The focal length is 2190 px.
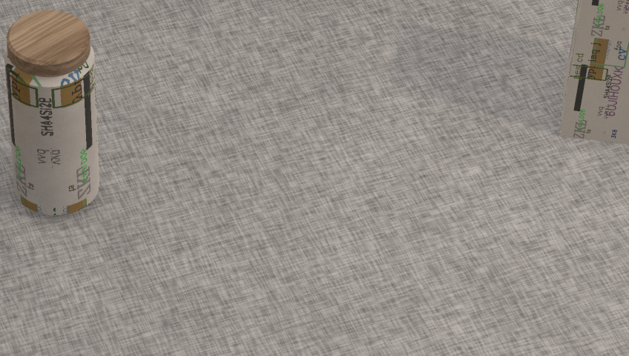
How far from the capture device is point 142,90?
5.574 ft

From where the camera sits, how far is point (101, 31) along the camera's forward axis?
1.746m

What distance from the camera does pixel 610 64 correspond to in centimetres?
162.4

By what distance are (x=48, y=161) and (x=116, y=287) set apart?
0.102m

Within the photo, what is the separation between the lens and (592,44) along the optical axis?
1.614 metres

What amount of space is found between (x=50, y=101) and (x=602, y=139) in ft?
1.430

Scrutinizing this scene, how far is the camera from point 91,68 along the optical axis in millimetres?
1520

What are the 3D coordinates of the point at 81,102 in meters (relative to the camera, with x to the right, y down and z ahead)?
(-0.162, -0.052, 1.527)

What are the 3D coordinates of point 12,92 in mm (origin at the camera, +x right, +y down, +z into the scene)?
(-209, -59, 1522)

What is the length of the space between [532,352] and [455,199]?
0.155 m

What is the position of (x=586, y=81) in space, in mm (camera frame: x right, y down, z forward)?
(203, -72, 1639)

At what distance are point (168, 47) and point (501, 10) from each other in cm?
27.4

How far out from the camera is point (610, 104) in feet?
5.418

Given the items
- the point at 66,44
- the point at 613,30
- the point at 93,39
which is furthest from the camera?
the point at 93,39

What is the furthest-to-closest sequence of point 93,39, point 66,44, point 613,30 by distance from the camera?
point 93,39
point 613,30
point 66,44

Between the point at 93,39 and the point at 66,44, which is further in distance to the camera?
the point at 93,39

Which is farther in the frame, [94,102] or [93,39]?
[93,39]

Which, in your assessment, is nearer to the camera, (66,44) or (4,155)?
(66,44)

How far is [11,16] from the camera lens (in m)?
1.754

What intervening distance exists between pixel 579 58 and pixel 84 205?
381mm

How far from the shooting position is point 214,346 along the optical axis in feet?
4.976

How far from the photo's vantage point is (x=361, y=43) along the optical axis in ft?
5.737
